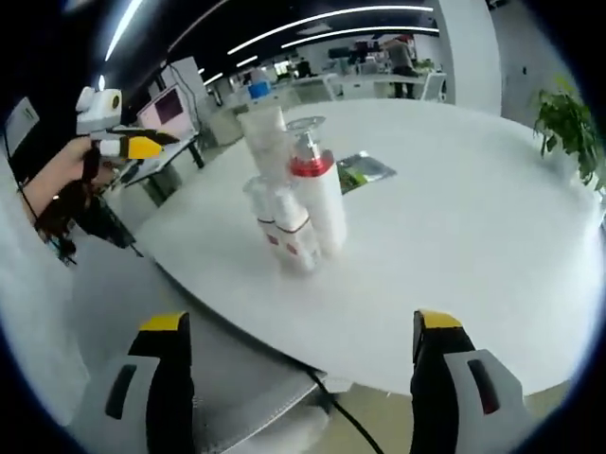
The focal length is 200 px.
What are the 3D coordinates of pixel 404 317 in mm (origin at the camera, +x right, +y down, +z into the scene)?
(110, 94, 175)

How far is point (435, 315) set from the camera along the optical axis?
0.079 meters

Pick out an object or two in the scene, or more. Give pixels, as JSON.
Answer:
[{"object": "table", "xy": [473, 246]}, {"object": "white desk", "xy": [473, 218]}]

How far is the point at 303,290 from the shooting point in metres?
0.235

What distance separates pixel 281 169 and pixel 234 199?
0.269 metres

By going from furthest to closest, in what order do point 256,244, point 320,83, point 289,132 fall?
point 320,83 → point 256,244 → point 289,132

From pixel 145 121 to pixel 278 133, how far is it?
3.090 ft

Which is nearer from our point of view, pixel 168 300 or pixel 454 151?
pixel 168 300

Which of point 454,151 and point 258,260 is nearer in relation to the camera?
point 258,260

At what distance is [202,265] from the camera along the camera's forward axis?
31.4cm

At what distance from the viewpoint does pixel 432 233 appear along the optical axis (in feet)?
0.774

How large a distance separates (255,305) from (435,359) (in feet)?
0.714

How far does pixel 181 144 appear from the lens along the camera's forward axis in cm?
61.8

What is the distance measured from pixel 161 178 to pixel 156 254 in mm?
1650

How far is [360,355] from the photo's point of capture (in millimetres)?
162

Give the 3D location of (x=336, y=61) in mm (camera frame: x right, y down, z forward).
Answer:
(908, -4145, 3679)

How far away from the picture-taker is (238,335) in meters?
0.216

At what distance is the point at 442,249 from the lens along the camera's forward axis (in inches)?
8.39
